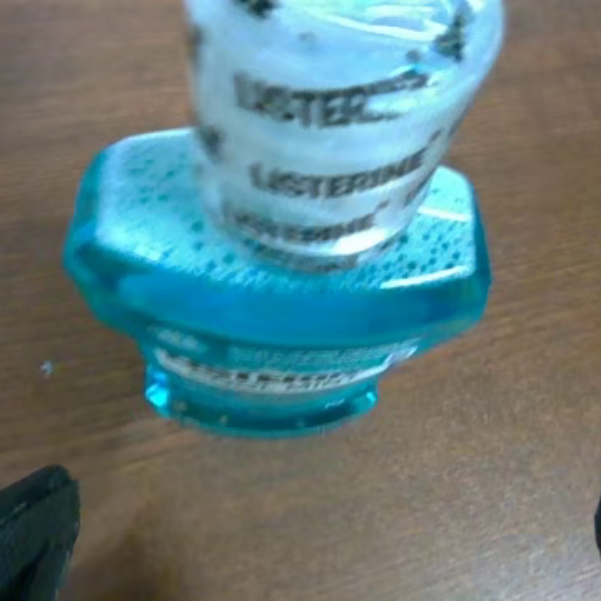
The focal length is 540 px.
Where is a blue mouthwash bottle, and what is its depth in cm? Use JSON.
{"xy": [276, 252], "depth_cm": 7.7}
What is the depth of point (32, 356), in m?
0.20
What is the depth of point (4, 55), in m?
0.24
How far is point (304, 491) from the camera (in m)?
0.20
